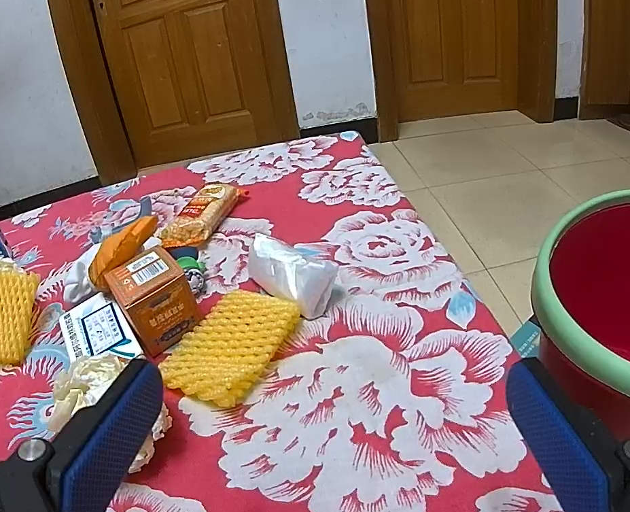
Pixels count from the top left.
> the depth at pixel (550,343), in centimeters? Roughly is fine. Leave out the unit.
28
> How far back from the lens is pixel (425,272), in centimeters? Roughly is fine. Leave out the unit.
28
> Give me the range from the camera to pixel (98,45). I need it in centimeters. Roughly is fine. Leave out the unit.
166
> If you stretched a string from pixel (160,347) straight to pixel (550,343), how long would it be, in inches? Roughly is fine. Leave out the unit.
11
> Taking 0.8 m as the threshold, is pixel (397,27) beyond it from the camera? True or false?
true
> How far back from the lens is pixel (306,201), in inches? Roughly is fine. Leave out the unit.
15
